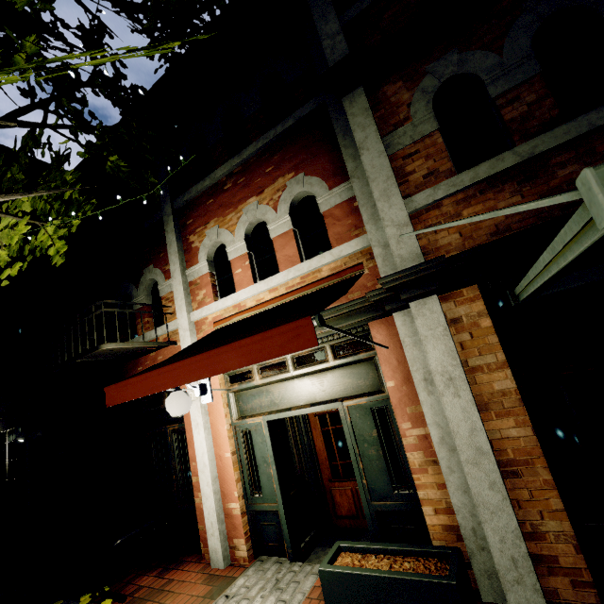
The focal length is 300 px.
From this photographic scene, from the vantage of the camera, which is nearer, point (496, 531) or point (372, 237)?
point (496, 531)

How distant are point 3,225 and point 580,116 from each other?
5858mm

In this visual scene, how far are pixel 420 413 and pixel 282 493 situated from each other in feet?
8.57

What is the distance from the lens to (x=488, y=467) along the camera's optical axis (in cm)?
281

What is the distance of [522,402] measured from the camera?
9.36 feet

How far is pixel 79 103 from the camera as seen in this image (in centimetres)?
362

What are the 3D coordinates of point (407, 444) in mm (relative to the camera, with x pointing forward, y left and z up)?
(3746, -1305, -1774)

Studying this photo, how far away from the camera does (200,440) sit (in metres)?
5.30

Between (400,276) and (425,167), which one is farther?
(425,167)

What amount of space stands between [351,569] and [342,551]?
53cm

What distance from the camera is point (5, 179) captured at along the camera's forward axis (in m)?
3.13

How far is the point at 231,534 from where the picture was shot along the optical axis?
497 cm

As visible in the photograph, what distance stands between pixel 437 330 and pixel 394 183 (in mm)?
1749

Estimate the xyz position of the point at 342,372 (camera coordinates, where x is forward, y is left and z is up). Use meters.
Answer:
(4.48, -0.59, -1.04)

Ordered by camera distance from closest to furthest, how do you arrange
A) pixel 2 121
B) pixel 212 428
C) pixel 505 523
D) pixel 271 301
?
pixel 505 523 → pixel 2 121 → pixel 271 301 → pixel 212 428

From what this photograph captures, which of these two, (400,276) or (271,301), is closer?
(400,276)

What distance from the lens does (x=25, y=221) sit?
3527 mm

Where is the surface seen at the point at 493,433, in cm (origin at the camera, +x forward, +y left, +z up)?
(295, -186, -128)

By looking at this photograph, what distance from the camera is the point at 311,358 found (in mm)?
4727

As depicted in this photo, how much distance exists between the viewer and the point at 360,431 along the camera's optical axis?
4.22m

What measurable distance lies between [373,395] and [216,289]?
348 cm

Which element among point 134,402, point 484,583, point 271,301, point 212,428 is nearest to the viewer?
point 484,583

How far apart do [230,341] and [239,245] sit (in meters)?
2.77
